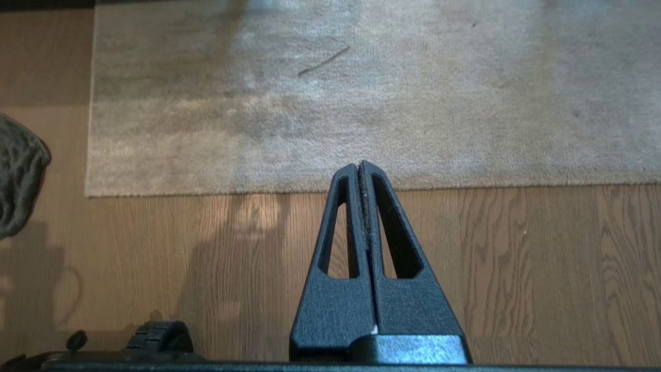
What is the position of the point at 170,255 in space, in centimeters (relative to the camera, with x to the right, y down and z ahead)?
(-31.7, 13.0, 64.8)

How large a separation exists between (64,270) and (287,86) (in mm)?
575

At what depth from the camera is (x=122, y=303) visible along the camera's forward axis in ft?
2.116

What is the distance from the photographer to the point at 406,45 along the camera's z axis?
650mm

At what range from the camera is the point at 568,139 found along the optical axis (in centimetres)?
62.2

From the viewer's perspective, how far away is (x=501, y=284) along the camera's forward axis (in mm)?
603

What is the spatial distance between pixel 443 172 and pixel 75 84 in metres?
0.772

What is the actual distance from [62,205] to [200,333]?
38.4 centimetres

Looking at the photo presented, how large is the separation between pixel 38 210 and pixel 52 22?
1.312ft

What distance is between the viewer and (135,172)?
65.9cm

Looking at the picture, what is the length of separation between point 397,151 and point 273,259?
313 mm

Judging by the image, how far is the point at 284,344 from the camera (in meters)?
0.615

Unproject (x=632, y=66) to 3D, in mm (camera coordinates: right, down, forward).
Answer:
(574, -234, 630)

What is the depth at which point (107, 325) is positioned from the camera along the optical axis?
0.643 meters

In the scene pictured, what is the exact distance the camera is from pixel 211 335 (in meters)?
0.629

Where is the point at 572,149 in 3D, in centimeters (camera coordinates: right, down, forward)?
(45.3, -7.6, 62.0)

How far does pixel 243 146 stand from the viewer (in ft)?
2.137

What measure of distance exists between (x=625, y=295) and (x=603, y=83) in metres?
0.398
